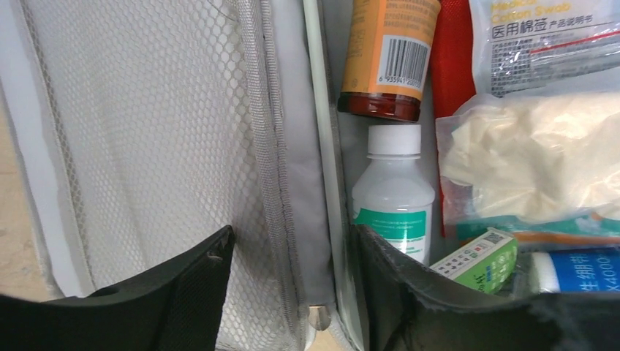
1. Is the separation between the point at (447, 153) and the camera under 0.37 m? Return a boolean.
true
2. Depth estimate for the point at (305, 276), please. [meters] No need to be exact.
~0.13 m
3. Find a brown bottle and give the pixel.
(384, 59)
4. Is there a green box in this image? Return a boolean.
true
